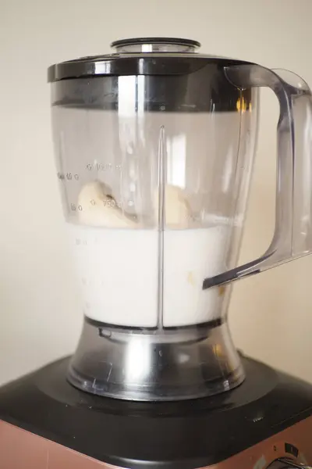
(1) camera to the blender lid located at x=140, y=59 distance pls
Roughly is fine.
Solution: Approx. 26 inches.
(2) What's the range from the camera to the blender base located at x=156, y=362? Roughly is fine.
Solution: Approx. 27 inches.
(3) What's the distance from my viewpoint to the blender body located at x=155, y=224? Roughly is fine.
Solution: Approx. 27 inches.
(4) Is the surface at x=48, y=310 less than 90 inches from the camera? Reply YES or NO.
Solution: YES.
(5) What is the direct line distance between the blender base located at x=156, y=362 and the blender body located at x=155, y=224? Roughly is fine.
Solution: Approx. 4 inches.
(6) What's the distance to the surface at x=182, y=84 from the camera position? Roughly is fine.
Solution: Approx. 26 inches.
(7) Checking: how far is the blender lid located at x=140, y=59 from the surface at x=118, y=308? Roughly is fine.
Solution: Approx. 7 inches.
(8) How far is the surface at x=154, y=329 from where the picture was taken? Roughly is fine.
Solution: Approx. 27 inches.
